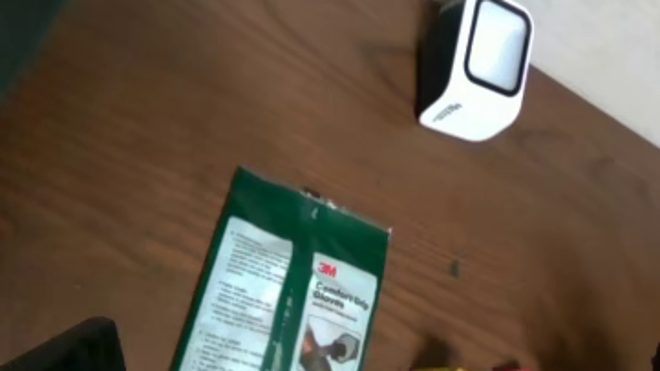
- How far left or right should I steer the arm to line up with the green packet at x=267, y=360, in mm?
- Left by 78 millimetres.
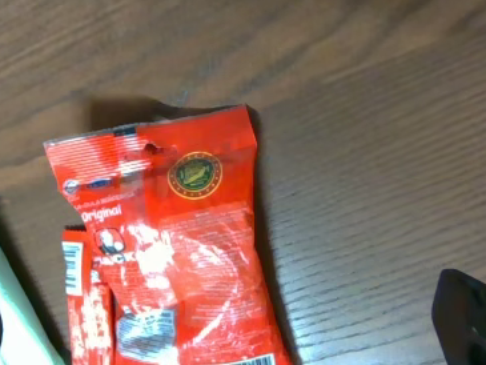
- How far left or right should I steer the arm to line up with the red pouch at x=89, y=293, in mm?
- Left by 73 millimetres.
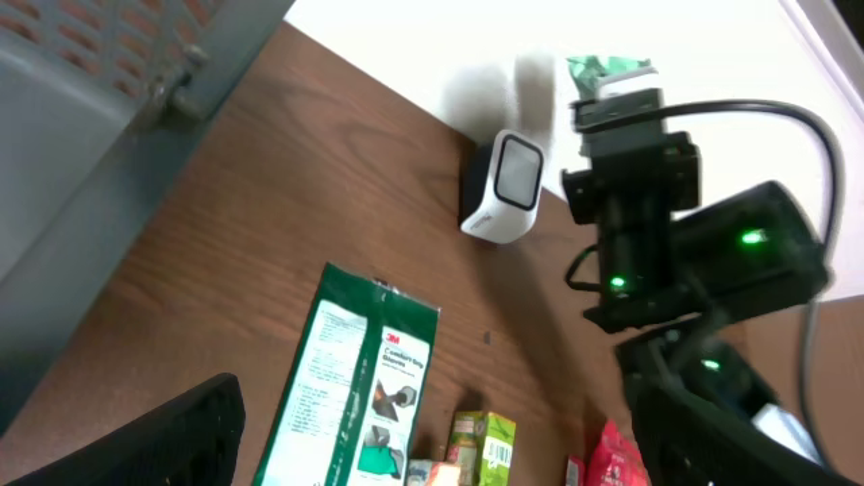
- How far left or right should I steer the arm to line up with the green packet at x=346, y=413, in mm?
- Left by 79 millimetres.
